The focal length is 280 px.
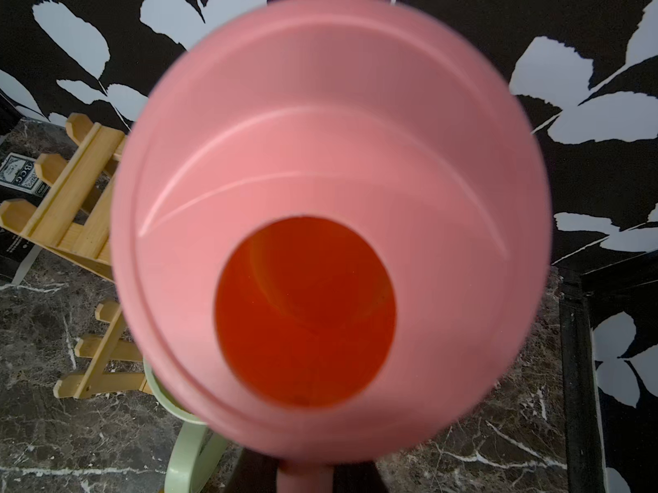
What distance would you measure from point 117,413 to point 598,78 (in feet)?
2.22

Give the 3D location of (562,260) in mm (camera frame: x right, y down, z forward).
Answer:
(420, 24, 548)

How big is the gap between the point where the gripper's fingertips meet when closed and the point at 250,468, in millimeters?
34

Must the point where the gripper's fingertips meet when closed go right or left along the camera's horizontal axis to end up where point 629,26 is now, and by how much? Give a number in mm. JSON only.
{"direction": "right", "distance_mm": 248}

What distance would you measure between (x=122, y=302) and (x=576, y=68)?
391 mm

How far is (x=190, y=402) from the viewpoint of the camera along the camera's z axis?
2.32 inches

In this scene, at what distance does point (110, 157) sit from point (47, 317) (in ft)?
1.26

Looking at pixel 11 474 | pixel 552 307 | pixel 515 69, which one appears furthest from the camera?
pixel 552 307

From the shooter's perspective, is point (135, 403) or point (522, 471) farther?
point (135, 403)

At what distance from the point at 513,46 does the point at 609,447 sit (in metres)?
0.58

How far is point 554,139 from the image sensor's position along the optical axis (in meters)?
0.35

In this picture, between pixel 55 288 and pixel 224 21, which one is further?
pixel 55 288

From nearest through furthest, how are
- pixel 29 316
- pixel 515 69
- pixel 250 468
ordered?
1. pixel 250 468
2. pixel 515 69
3. pixel 29 316

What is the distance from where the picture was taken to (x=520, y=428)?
43.6 centimetres

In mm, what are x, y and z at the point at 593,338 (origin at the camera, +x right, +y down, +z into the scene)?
(478, 158, 551)

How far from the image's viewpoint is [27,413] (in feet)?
1.16

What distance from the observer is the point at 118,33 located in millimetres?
341

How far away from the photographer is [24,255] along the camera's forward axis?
41.8cm

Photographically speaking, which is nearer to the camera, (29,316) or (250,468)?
(250,468)

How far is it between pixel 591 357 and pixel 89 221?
759 millimetres

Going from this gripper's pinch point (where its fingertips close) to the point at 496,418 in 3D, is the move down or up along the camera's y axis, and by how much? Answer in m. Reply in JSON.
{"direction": "down", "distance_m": 0.189}

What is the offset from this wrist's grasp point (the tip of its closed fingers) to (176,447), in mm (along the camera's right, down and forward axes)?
(-104, 85, 96)

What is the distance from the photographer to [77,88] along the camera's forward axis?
44.3 cm

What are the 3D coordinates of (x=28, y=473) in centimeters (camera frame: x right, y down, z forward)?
(-41.3, 29.0, 33.1)

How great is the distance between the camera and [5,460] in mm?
332

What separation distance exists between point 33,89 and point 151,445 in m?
0.71

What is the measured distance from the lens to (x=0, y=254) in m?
0.41
